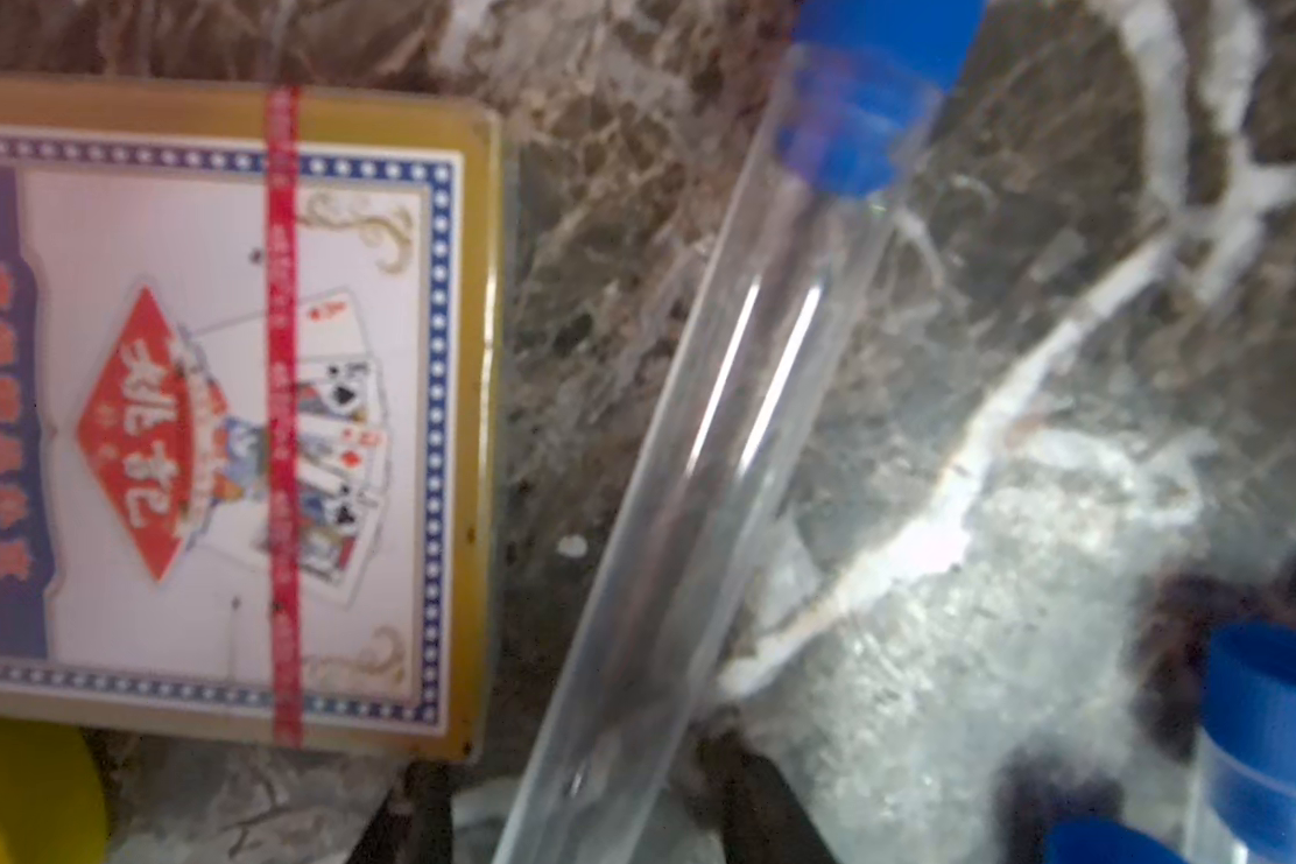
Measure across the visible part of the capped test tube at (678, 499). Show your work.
Actual size ≈ 1.7 cm
Edges: (630, 481), (766, 534)
Apparent size = √((766 − 630)² + (534 − 481)²) = 146 px
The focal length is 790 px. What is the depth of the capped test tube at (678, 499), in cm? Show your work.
Depth = focal length × actual size / apparent size = 790 × 1.7 / 146 = 9.2 cm
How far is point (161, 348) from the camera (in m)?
0.072
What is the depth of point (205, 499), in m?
0.075
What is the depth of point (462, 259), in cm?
6.9
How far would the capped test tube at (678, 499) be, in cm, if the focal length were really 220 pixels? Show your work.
Depth = focal length × actual size / apparent size = 220 × 1.7 / 146 = 2.6 cm
